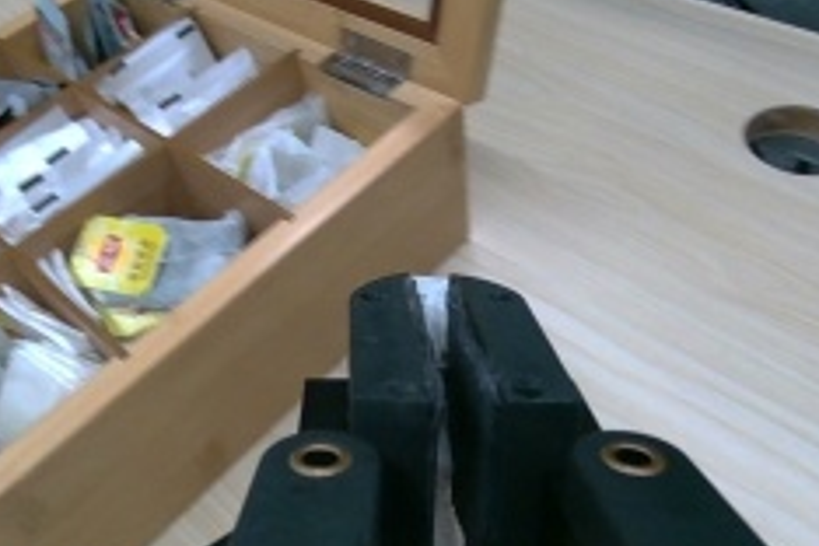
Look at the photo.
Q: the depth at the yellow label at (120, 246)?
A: approx. 27.2 centimeters
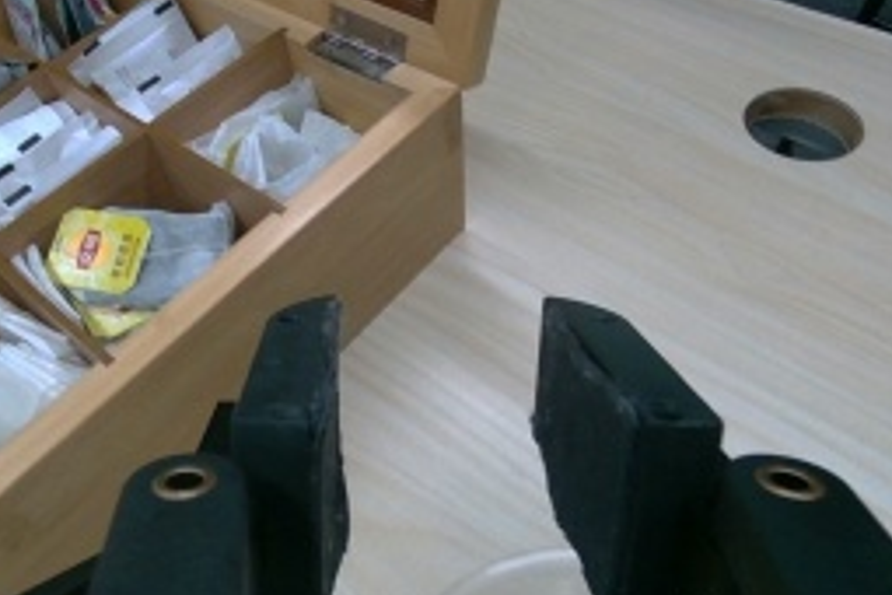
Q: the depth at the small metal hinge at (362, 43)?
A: approx. 28.7 centimeters
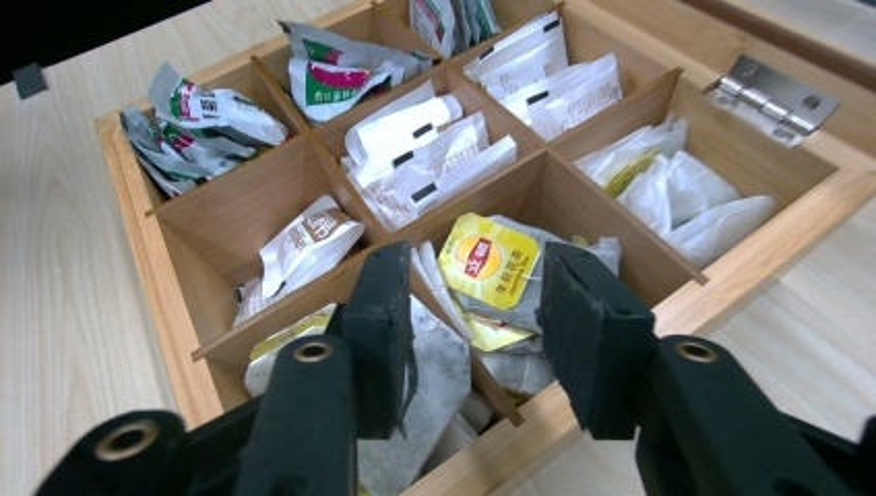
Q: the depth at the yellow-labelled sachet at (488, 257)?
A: approx. 15.9 centimeters
